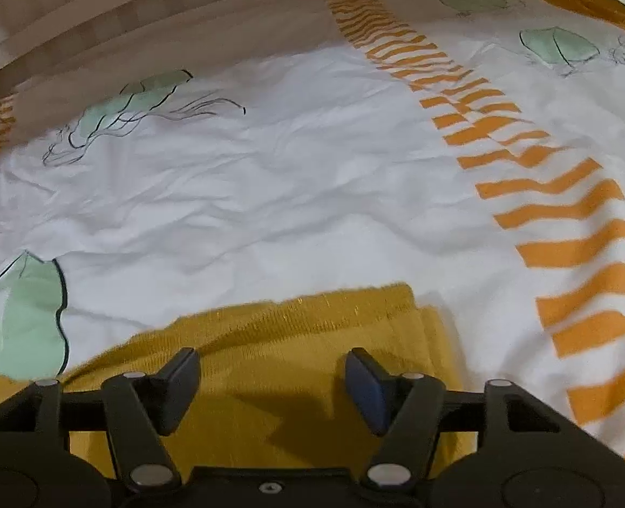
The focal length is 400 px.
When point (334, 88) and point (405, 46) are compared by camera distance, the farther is point (405, 46).
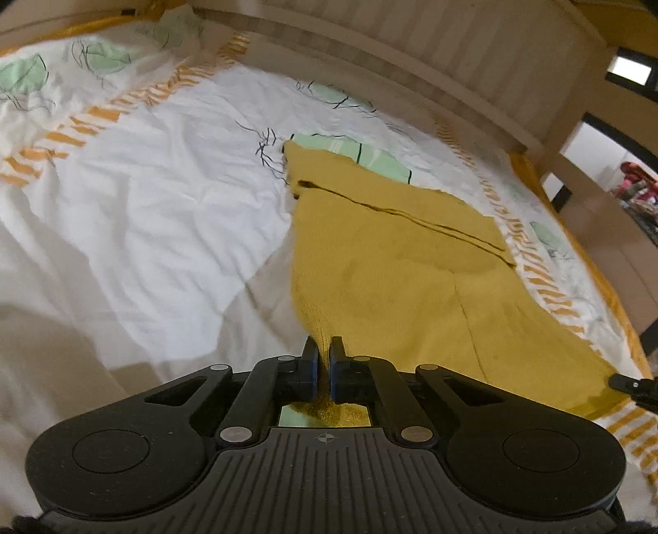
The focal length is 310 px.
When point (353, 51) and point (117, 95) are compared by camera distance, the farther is point (353, 51).
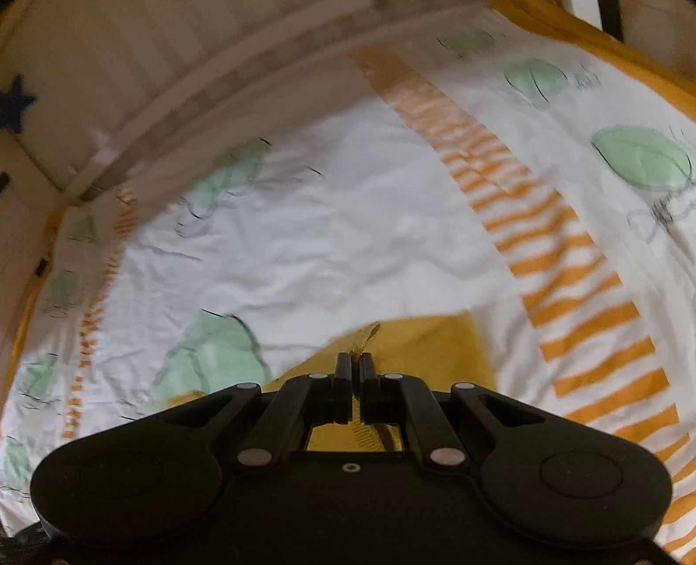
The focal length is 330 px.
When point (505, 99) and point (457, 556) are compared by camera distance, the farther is point (505, 99).
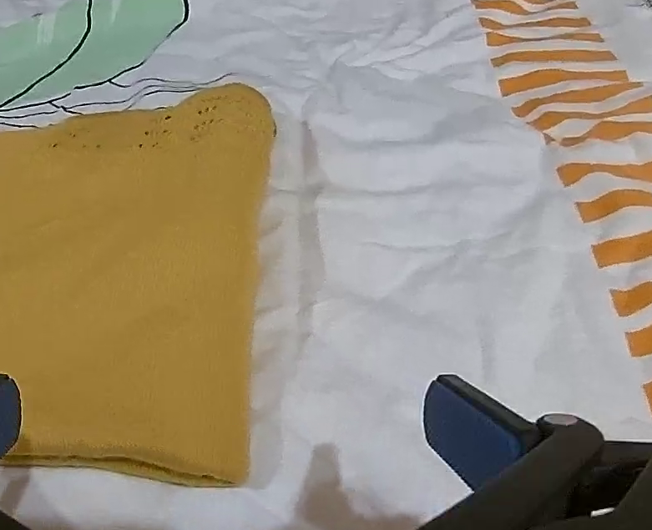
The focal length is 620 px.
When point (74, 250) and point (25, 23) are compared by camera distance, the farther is point (25, 23).
